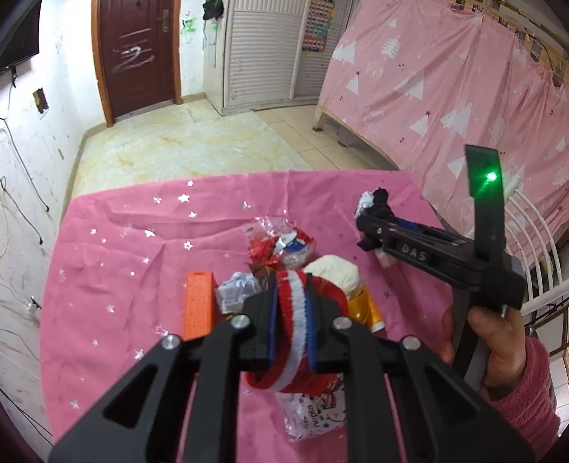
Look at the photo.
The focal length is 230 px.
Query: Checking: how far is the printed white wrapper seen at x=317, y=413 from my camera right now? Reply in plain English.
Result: The range from the camera to the printed white wrapper seen at x=317, y=413 is 12.1 cm.
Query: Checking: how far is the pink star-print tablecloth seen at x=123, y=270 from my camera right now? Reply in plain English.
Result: The range from the camera to the pink star-print tablecloth seen at x=123, y=270 is 19.5 cm.
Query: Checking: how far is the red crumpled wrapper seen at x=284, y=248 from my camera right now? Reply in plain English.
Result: The range from the camera to the red crumpled wrapper seen at x=284, y=248 is 20.5 cm.
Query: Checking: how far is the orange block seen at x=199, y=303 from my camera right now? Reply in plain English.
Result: The range from the camera to the orange block seen at x=199, y=303 is 17.1 cm.
